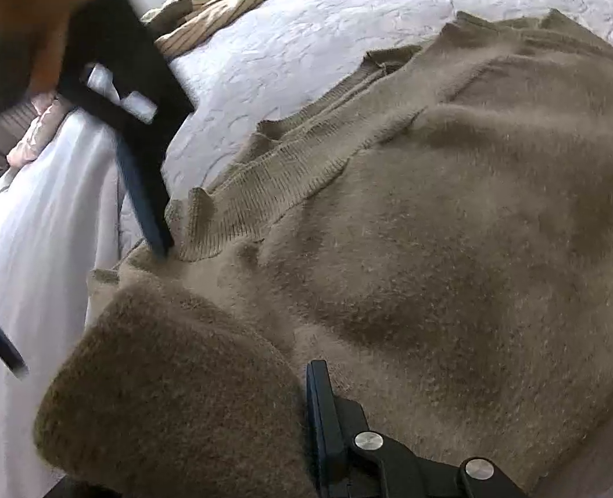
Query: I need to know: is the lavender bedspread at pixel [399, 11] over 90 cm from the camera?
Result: no
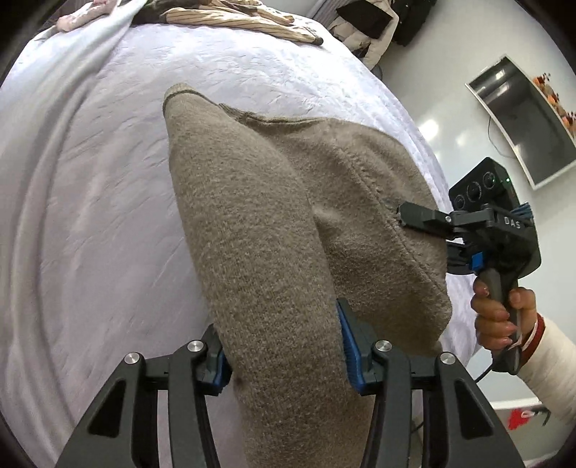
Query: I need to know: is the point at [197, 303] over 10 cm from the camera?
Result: yes
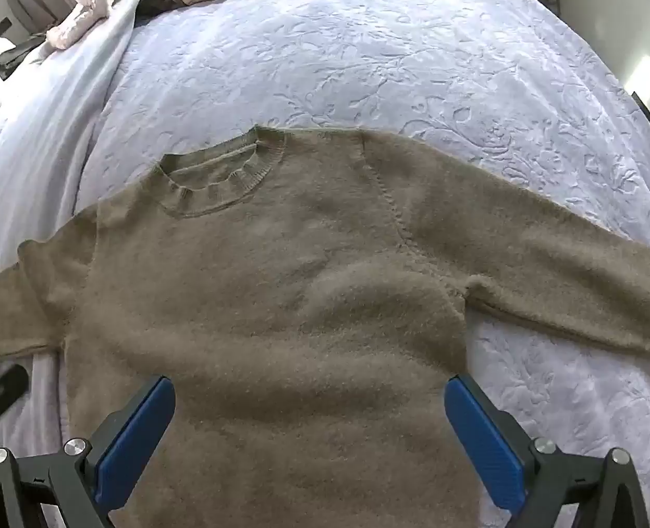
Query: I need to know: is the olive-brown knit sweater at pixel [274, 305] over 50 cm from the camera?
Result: no
